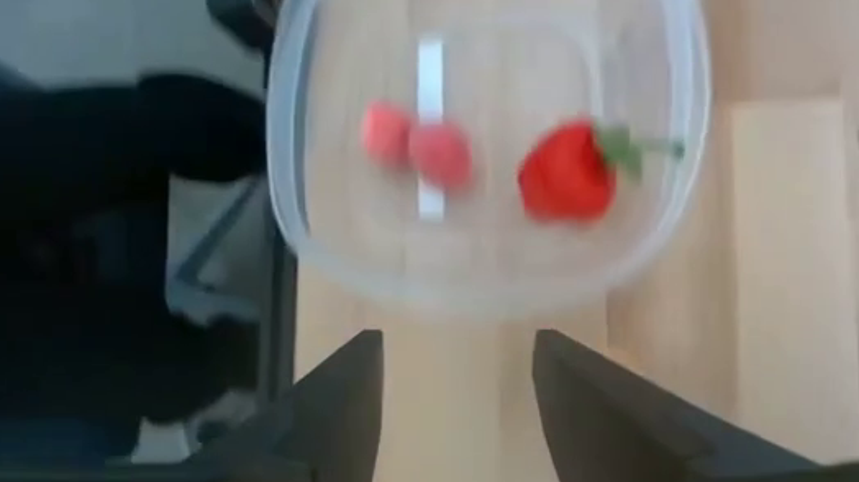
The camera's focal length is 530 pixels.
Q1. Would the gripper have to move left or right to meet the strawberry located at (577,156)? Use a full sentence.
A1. Measured against the claw, the strawberry located at (577,156) lies right.

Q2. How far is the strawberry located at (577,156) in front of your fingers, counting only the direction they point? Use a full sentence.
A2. The strawberry located at (577,156) lies ahead of the gripper tips, along the gripper axis, by 0.110 metres.

